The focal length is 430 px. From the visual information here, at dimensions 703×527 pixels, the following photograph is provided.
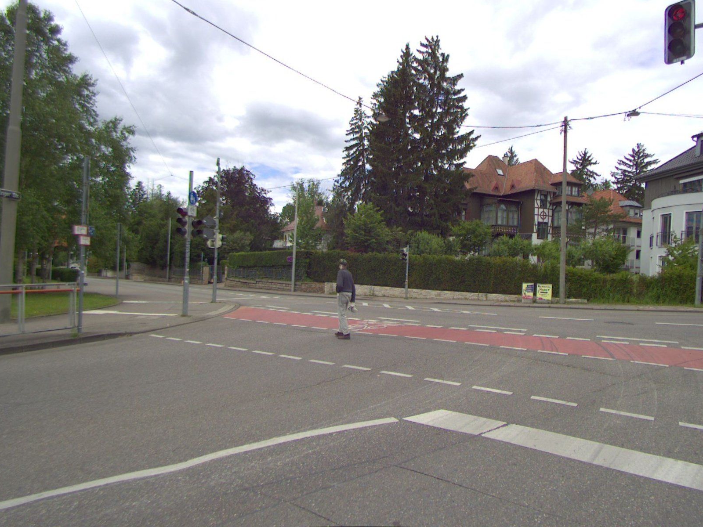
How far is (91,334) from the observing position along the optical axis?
9265mm

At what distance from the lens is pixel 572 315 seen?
13696 millimetres

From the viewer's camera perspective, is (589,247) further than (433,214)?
No

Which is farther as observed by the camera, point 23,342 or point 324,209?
point 324,209

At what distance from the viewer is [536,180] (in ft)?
167

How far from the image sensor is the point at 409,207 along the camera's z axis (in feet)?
135

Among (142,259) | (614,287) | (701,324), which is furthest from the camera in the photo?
(142,259)

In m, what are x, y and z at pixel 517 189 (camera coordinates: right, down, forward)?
(20.28, -8.67, 52.11)

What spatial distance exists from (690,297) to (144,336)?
25041mm

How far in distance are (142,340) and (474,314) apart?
31.0ft

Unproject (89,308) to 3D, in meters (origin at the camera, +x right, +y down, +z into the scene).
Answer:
(-8.07, 1.33, 13.60)

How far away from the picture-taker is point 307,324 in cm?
1112

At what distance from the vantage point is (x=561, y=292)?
943 inches

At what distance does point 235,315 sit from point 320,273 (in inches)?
829

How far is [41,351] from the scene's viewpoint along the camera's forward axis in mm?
7914

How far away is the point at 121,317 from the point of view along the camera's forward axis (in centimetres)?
1175

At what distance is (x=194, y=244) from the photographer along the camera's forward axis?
52.2m

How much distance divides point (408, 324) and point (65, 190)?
1680 cm

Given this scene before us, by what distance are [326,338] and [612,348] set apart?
18.0ft

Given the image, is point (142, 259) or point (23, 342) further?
point (142, 259)

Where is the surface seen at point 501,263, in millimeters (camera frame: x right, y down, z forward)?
(9308, 3, 26573)

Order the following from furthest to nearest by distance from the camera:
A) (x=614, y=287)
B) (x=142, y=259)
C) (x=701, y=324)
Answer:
(x=142, y=259), (x=614, y=287), (x=701, y=324)

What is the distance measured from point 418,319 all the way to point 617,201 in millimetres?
57398
